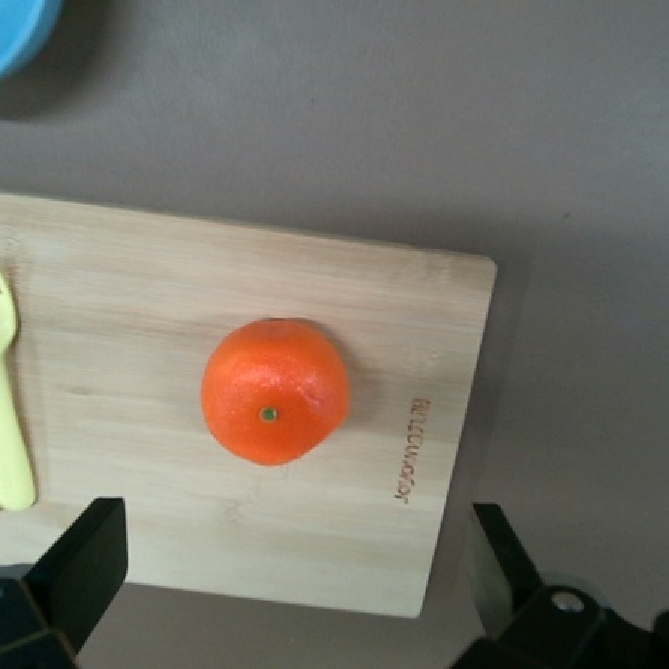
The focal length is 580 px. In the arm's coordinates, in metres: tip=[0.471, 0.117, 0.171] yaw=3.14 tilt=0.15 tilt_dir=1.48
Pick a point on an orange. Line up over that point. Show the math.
Orange: pixel (275, 392)
Spot straight below the gripper: (316, 385)
Error right in the image ~ -0.019 m
Error up in the image ~ -0.001 m
Image right, in the arm's axes = (cos(yaw), sin(yaw)) = (cos(3.14), sin(3.14)) = (-1.000, 0.002)
Image up, in the arm's axes = (-sin(yaw), cos(yaw)) = (-0.002, -1.000)
Move = error right * image right + error up * image up = -0.019 * (-1.000, 0.002) + (-0.001) * (-0.002, -1.000) = (0.019, 0.001) m
Goal = tip + move = (0.471, 0.117) + (0.019, 0.001) = (0.490, 0.118) m
Distance to move = sqrt(0.019**2 + 0.001**2) = 0.019 m
Lined up to begin with (within 0.02 m)? 0.019 < 0.02, so yes
